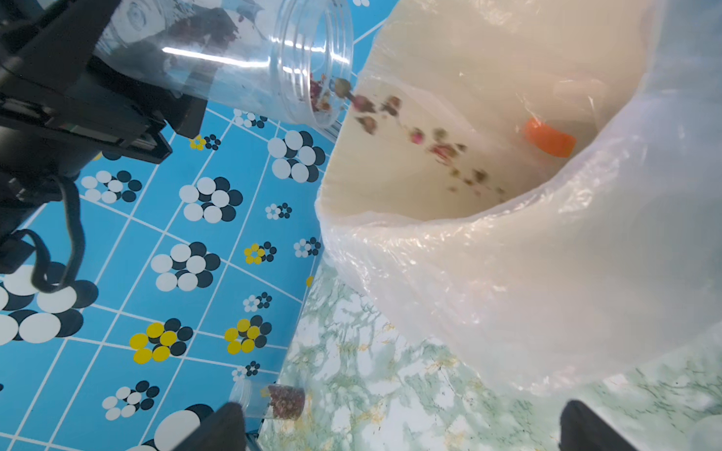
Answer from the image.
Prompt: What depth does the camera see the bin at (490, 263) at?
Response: 118 mm, roughly.

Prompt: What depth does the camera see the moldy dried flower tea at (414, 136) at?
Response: 277 mm, roughly.

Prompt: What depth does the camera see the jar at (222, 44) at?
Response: 179 mm, roughly.

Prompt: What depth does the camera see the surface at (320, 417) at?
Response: 548 mm, roughly.

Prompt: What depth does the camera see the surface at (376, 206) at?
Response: 267 mm, roughly.

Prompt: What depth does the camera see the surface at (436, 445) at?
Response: 370 mm, roughly.

